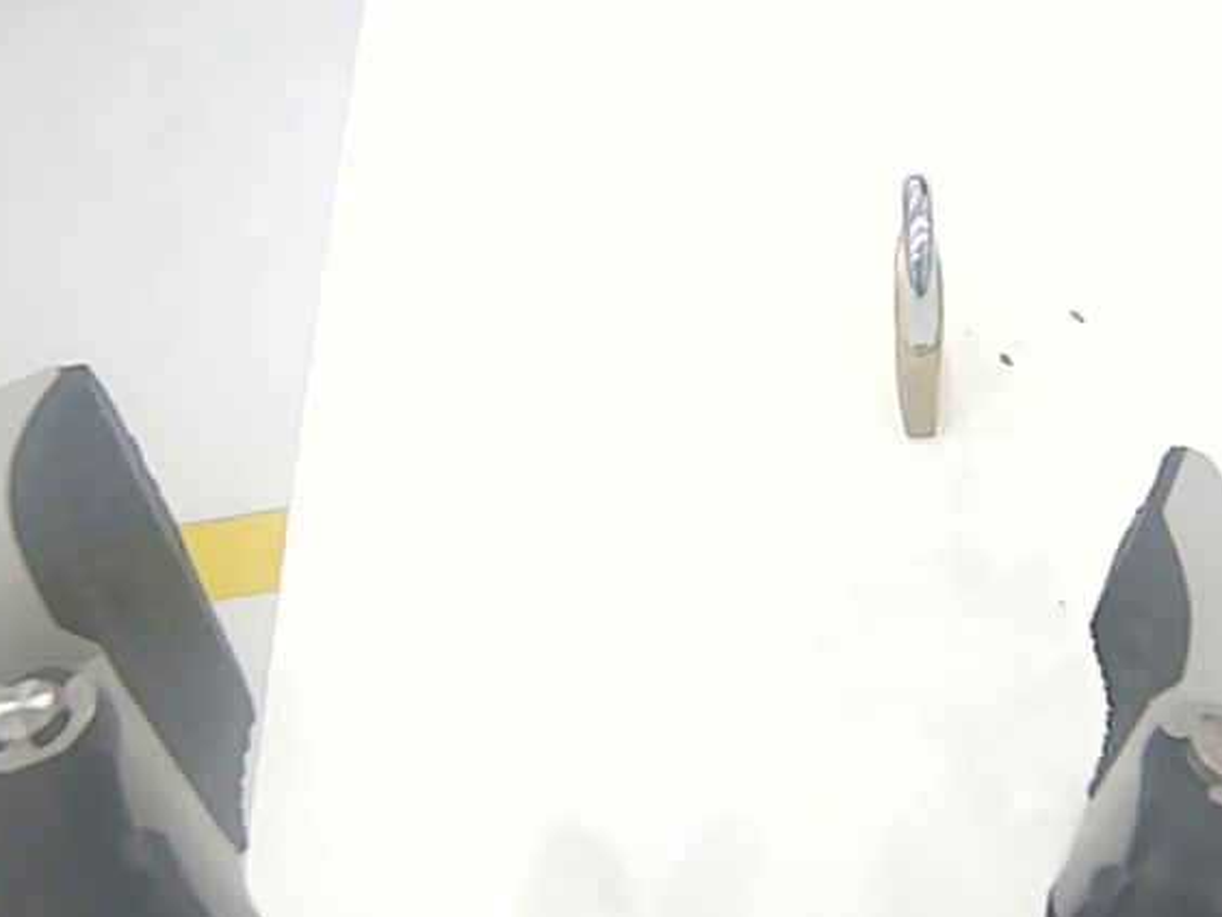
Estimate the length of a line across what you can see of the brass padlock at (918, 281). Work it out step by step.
True size ≈ 6.7 cm
Opposite edges: (918, 176), (918, 438)
Size in pixels = 438 − 176 = 262 px
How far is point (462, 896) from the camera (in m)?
0.237
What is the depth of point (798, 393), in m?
0.287
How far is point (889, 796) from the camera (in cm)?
22.8
